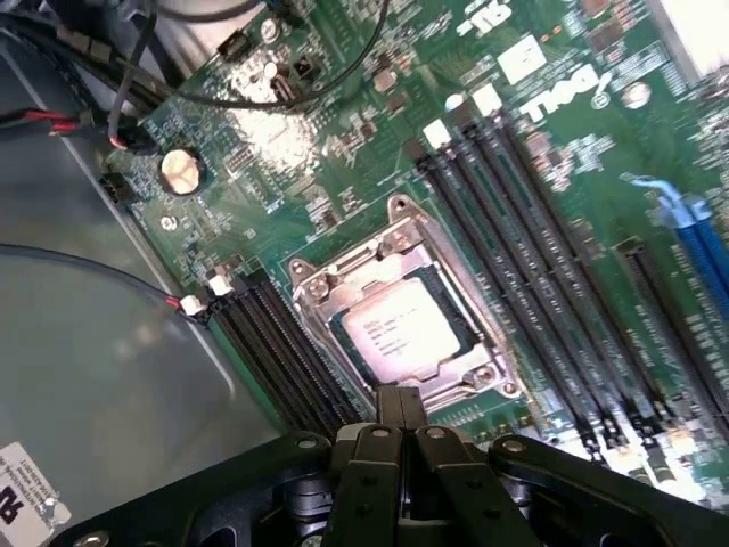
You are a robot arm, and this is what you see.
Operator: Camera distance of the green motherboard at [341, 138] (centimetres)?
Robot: 18.9
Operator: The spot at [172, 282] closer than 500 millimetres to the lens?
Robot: yes
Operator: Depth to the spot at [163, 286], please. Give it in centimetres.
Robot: 22.5
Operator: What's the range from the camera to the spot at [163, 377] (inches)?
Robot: 7.9
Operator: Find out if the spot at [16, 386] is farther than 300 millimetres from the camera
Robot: no
